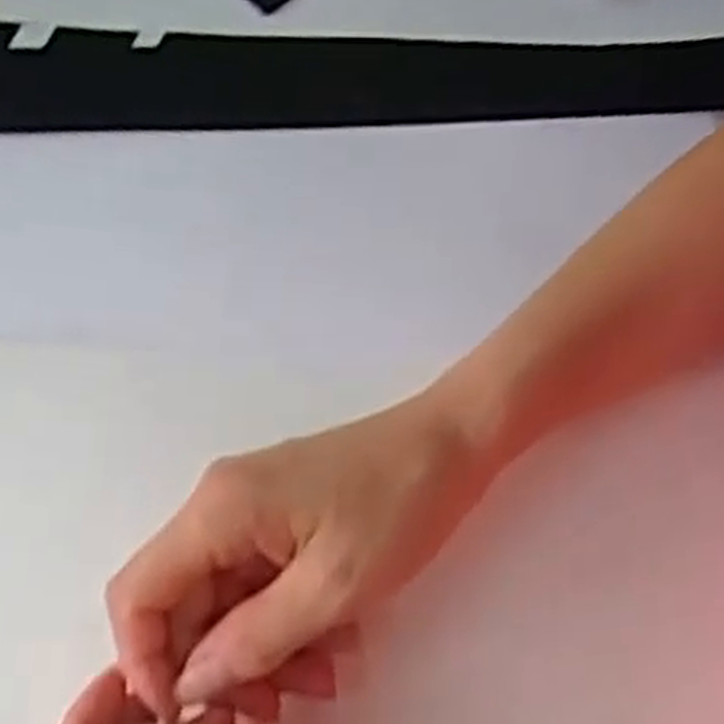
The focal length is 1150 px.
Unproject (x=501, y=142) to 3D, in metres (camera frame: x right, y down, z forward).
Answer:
(0.063, -0.100, 0.513)

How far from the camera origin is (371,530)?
0.363 m

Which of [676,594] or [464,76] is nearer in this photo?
[676,594]

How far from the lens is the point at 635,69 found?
53.0cm

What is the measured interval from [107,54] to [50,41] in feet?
0.083

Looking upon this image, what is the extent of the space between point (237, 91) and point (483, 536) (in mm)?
237

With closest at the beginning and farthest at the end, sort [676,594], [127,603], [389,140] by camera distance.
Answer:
[127,603]
[676,594]
[389,140]

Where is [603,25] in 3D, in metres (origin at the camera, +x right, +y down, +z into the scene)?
(0.114, -0.159, 0.527)

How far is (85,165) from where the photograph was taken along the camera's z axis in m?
0.502

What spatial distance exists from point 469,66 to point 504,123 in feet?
0.151

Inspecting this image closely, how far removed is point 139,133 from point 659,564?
11.04 inches

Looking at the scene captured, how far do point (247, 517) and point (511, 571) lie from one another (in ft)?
0.436

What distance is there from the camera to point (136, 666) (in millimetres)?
368

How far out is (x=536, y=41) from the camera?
1.737 feet

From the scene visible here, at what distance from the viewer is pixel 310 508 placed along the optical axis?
363 mm

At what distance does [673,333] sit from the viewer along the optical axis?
16.92 inches

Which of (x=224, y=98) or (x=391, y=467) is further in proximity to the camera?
(x=224, y=98)

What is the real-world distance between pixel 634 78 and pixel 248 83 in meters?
0.183

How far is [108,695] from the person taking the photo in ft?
1.215

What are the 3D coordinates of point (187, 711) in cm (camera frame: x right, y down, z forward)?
(-5.4, 11.0, 37.8)

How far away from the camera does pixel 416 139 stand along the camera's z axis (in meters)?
0.509

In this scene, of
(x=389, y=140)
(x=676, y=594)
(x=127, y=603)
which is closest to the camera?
(x=127, y=603)

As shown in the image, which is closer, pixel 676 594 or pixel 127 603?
pixel 127 603
